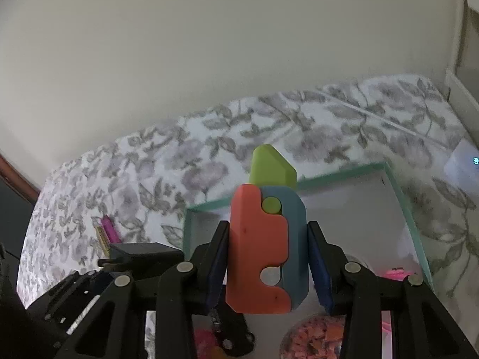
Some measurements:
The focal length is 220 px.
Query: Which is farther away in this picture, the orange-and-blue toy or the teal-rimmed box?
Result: teal-rimmed box
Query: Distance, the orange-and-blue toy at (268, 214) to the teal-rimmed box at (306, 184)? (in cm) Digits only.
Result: 12.2
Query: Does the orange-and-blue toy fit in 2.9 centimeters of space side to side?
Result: no
